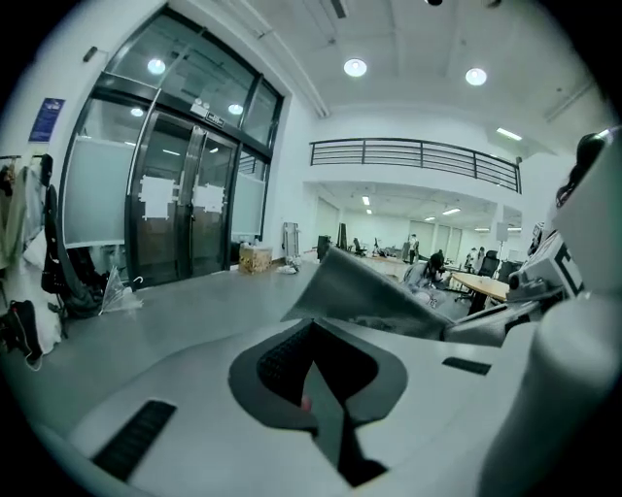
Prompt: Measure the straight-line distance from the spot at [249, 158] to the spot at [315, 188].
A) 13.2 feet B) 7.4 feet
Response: B)

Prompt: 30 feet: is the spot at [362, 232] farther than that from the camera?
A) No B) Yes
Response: A)

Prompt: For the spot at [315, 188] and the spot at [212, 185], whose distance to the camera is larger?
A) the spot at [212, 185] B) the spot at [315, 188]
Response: B)

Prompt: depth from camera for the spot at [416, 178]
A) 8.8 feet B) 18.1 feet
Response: A)

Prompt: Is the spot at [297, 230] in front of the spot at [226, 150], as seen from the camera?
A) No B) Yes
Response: A)

